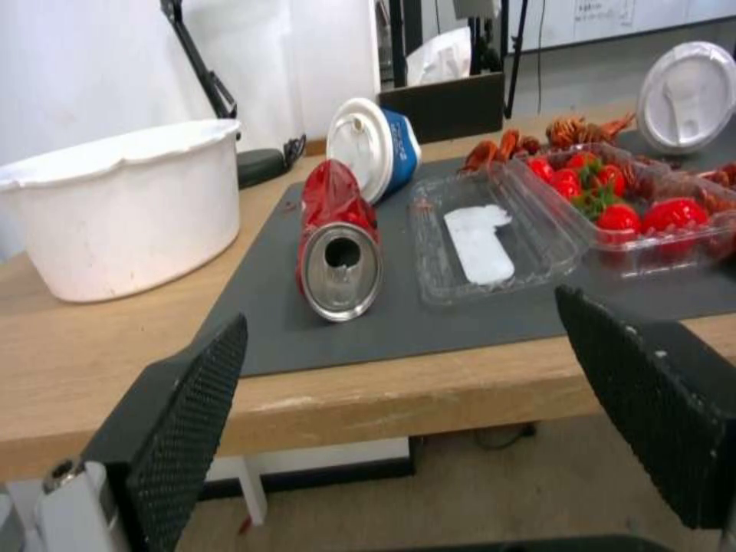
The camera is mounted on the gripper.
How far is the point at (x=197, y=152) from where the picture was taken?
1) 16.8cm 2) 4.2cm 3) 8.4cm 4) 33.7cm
4)
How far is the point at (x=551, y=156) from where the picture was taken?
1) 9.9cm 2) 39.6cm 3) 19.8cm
2)
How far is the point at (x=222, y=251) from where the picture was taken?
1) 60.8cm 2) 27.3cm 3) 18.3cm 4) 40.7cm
4)
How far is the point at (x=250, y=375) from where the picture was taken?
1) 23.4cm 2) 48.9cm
1)
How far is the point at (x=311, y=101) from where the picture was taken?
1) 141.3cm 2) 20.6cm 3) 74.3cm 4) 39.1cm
3)
